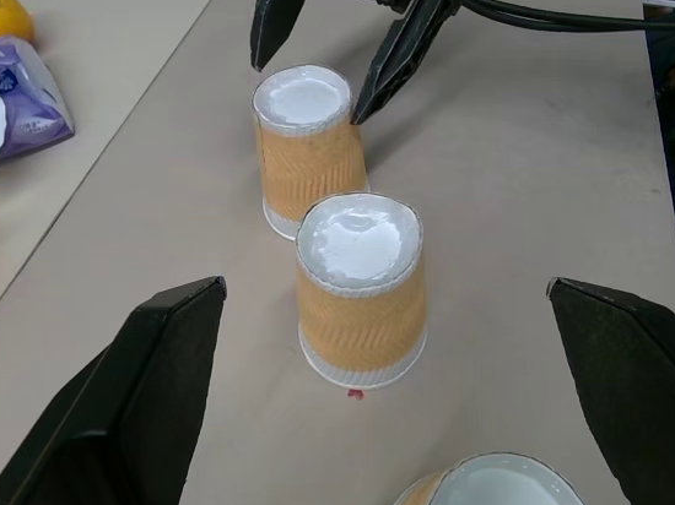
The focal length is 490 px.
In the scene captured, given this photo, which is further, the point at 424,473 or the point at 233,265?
the point at 233,265

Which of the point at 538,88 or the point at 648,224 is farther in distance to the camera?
the point at 538,88

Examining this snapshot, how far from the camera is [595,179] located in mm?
319

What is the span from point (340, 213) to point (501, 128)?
0.652ft

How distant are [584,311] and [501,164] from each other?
260mm

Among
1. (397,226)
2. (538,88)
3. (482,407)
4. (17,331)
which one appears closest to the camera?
(397,226)

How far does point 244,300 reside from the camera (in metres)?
0.282

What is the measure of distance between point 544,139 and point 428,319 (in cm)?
17.0

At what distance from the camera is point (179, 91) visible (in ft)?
1.302

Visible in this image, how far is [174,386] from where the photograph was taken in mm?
75

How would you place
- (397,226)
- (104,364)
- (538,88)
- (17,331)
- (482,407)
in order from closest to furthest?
(104,364) < (397,226) < (482,407) < (17,331) < (538,88)

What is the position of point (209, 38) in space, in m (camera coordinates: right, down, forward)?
(-0.115, -0.193, 0.437)

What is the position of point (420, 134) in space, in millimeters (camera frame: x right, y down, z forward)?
(60, -86, 350)

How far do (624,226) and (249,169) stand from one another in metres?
0.247

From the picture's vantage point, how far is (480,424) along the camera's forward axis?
23.2 centimetres

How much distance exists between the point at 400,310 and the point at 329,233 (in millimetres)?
45

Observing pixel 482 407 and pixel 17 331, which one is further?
pixel 17 331

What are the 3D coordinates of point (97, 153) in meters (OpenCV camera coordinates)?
(-0.179, -0.074, 0.361)

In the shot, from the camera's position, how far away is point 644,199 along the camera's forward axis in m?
0.308

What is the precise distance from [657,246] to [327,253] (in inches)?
8.53

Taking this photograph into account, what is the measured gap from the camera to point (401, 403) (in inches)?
9.50

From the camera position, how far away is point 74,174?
0.350 metres

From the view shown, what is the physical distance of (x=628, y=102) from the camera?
0.361 metres
